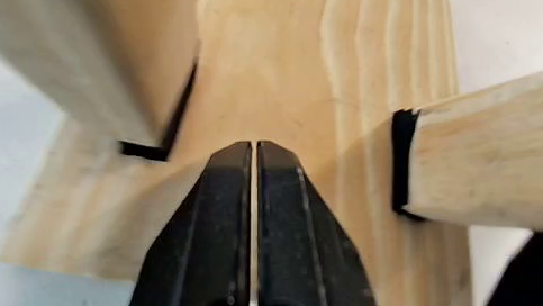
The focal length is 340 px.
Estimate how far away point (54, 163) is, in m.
0.097
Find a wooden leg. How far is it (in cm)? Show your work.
Pixel: (503, 153)
Edges: (499, 86), (499, 224)
Size in pixels = 224 - 86 = 138 px
Physical size ~ 4.0 cm
Depth = focal length * physical size / size in pixels = 340 * 4.0 / 138 = 9.9 cm
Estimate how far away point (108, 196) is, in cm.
9.6
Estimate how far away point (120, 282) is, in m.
0.093
